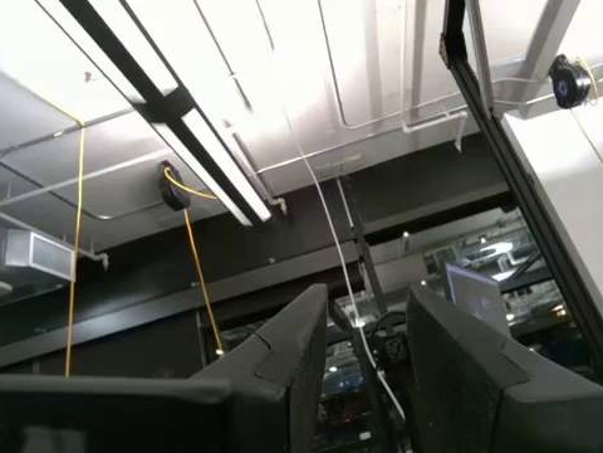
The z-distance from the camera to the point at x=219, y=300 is 10.5 feet.
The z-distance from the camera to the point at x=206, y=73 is 7.0 feet.
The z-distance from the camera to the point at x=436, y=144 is 10.9 feet.
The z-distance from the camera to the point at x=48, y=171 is 8.3 feet.
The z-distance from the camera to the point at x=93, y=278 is 11.2 feet.
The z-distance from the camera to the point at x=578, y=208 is 8.7 feet.
